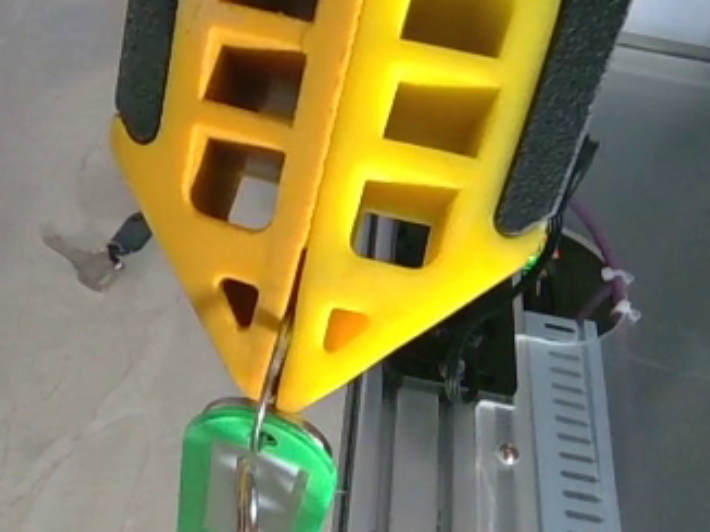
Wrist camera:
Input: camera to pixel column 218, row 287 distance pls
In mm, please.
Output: From where the picture was taken, pixel column 218, row 287 is about 100 mm away.
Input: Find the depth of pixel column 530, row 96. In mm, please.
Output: Measured from the camera, pixel column 530, row 96 is 92 mm away.
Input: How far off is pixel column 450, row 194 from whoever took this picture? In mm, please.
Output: The depth of pixel column 450, row 194 is 95 mm.
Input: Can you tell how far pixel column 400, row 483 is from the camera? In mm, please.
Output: From the lens, pixel column 400, row 483 is about 419 mm away.
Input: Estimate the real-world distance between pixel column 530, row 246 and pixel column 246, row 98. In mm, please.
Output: The Euclidean distance from pixel column 530, row 246 to pixel column 246, row 98 measures 36 mm.
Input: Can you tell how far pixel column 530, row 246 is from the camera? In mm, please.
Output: The distance from the camera to pixel column 530, row 246 comes out to 97 mm.
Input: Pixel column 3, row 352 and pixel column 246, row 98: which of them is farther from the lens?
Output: As for pixel column 3, row 352 and pixel column 246, row 98, the farther away is pixel column 3, row 352.
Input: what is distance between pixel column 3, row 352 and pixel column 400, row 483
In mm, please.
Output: Measured in 3D, the distance from pixel column 3, row 352 to pixel column 400, row 483 is 210 mm.
